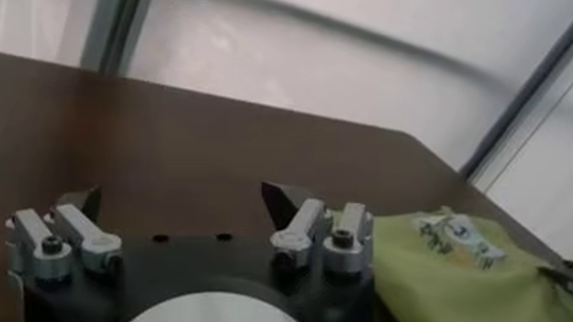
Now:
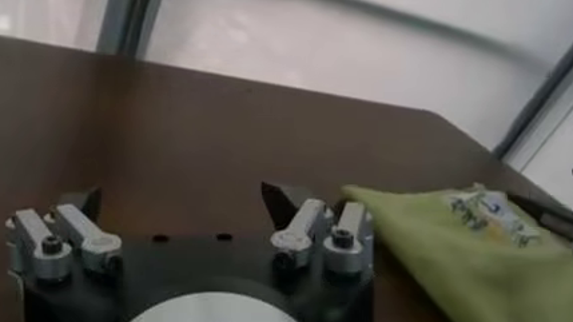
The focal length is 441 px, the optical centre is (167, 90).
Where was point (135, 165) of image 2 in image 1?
[117, 185]
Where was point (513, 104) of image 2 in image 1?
[481, 126]
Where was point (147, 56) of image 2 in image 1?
[130, 69]
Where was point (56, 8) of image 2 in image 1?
[40, 18]
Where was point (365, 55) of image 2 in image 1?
[343, 74]
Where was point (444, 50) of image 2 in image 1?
[418, 71]
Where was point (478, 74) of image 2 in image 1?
[450, 95]
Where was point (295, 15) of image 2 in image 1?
[277, 33]
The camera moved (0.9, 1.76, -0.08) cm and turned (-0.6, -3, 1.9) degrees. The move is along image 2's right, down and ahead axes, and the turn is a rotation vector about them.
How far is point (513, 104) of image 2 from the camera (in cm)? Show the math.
Match in image 1: (481, 126)
Lens distortion: small
Corrected for the turn = (481, 126) rotated by (0.6, 3, -1.9) degrees = (518, 111)
Parallax in y = 111 - 104 = 7 px, too small to triangulate
Estimated depth ≈ 119.1 cm
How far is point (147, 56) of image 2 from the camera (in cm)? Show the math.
Match in image 1: (130, 69)
Lens distortion: small
Corrected for the turn = (130, 69) rotated by (0.6, 3, -1.9) degrees = (152, 65)
Parallax in y = 65 - 56 = 9 px, too small to triangulate
Estimated depth ≈ 87.4 cm
